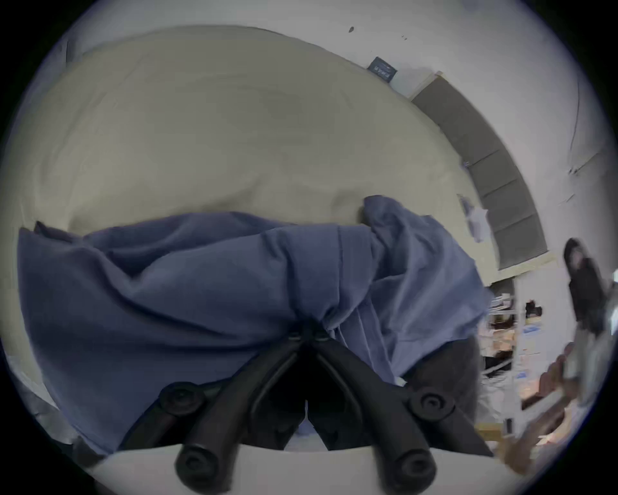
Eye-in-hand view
State how much farther from the camera point (413, 118) is than point (442, 209). (Unit: cm) Leave out the unit.
18.4
State how much farther from the camera point (439, 157) is than point (430, 174). (Unit: cm) Leave out the unit.
11.7
please estimate depth for point (466, 209)
(Unit: cm) Leave out the unit.
44.8
